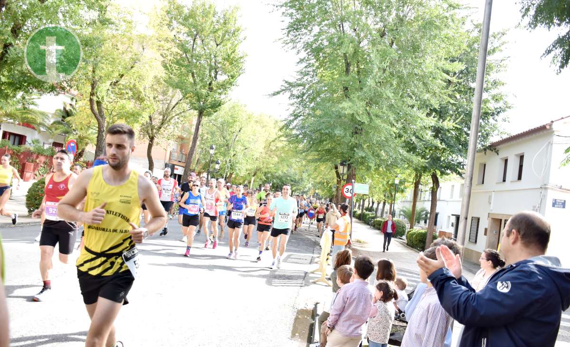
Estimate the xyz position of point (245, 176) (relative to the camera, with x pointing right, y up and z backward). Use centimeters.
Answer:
(-550, -37, -6247)

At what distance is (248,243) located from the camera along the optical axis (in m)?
15.5

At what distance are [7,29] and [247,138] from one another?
42.4 meters

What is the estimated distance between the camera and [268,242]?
1642 cm

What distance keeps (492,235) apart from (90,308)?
968 inches

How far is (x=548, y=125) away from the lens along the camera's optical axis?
746 inches

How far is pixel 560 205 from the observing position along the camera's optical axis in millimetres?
18625

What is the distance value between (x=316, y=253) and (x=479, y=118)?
941cm

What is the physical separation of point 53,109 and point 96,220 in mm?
41331

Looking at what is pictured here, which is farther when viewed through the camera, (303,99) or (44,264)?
(303,99)

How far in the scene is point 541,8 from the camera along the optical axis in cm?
827

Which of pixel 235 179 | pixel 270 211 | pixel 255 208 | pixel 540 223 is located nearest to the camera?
pixel 540 223

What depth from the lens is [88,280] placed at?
353cm

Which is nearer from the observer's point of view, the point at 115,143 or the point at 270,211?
the point at 115,143

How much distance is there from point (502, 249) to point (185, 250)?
401 inches

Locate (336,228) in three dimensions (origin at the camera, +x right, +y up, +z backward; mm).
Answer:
(1224, -1314, -10570)

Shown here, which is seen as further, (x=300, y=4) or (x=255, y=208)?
(x=300, y=4)

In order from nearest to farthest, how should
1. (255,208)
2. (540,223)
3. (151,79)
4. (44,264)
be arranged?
1. (540,223)
2. (44,264)
3. (255,208)
4. (151,79)

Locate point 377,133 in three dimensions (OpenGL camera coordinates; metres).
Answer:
(3.93, 1.71, -18.92)

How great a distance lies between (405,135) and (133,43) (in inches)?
584

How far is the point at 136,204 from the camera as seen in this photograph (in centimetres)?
369

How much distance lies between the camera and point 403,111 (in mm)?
19312

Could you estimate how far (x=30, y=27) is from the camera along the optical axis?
13539 mm
